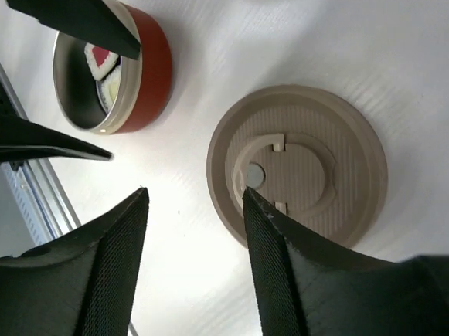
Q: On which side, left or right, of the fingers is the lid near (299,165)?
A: Right.
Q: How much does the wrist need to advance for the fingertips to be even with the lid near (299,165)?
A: 0.031 m.
